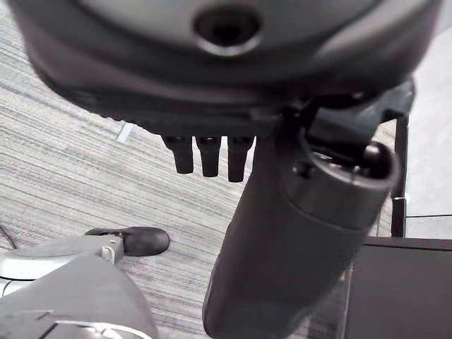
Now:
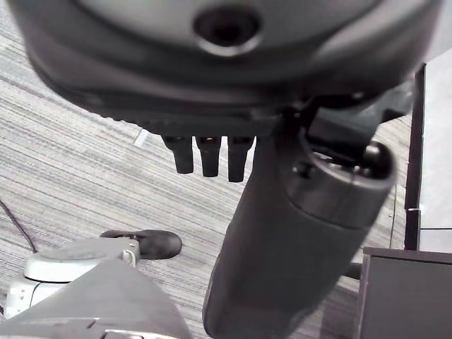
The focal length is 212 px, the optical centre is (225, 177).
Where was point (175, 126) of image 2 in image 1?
on the gripper
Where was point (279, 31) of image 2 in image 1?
on the gripper
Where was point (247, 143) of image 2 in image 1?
on the gripper
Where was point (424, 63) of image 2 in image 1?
hidden
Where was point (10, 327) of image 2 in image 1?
out of view
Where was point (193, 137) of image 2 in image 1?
on the gripper
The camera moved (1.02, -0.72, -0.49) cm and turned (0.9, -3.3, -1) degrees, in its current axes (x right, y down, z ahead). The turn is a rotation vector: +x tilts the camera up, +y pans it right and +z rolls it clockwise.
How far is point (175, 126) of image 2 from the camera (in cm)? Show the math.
Match in image 1: it moves with the camera, so can't triangulate
Estimated depth ≈ 6.1 cm
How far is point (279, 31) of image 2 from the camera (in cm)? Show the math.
Match in image 1: it moves with the camera, so can't triangulate
Estimated depth ≈ 4.1 cm
